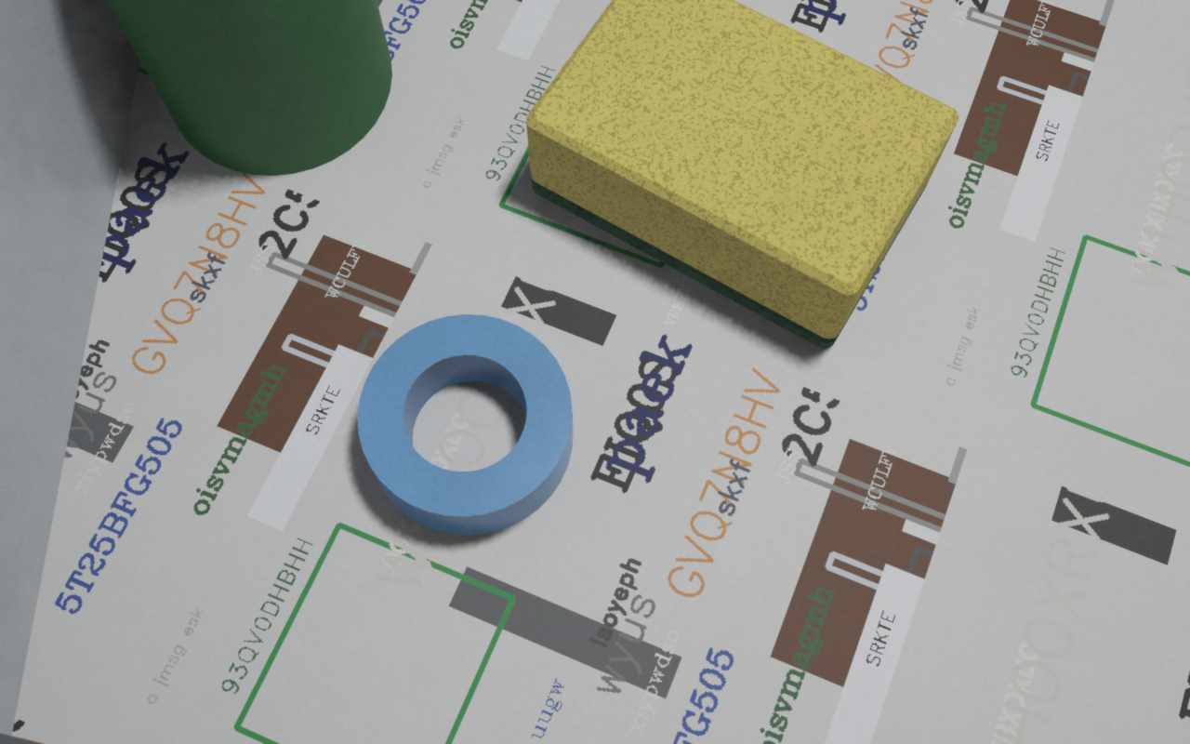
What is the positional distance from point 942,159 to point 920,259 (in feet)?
0.112

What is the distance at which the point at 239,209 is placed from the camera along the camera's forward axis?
0.372 m

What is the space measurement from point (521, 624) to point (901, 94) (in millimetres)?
173

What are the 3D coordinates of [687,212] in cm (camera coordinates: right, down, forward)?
(2.4, -4.1, 33.2)

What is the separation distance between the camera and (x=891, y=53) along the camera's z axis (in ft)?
1.289

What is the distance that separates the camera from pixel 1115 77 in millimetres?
390

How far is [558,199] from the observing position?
368 mm

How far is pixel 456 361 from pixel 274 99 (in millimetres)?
86

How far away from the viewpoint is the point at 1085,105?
0.386 meters

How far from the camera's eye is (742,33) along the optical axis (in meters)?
0.349

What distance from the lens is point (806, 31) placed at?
0.396 meters

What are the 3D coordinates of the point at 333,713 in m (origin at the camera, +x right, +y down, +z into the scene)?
(-0.066, 0.086, 0.320)

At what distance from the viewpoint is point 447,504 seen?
32.0 cm

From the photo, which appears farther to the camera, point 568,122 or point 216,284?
point 216,284

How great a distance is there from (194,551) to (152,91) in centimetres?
14.5

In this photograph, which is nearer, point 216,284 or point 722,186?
point 722,186

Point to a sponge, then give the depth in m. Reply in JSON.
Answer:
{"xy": [737, 154], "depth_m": 0.335}

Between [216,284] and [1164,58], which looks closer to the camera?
[216,284]
